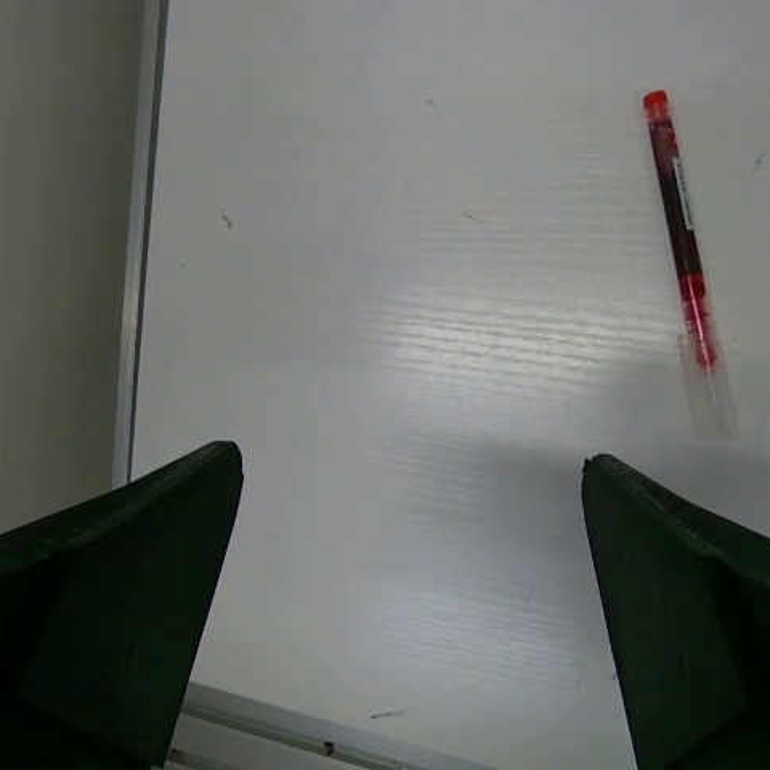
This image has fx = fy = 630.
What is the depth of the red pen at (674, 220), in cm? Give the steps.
Actual size ≈ 14.1 cm
Endpoints: (649, 94), (717, 437)
Apparent size = sqrt((717 - 649)^2 + (437 - 94)^2) = 350 px
Depth = focal length * actual size / apparent size = 630 * 14.1 / 350 = 25.4 cm
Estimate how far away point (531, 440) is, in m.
0.27
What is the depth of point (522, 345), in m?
0.28
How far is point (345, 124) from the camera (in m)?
0.30
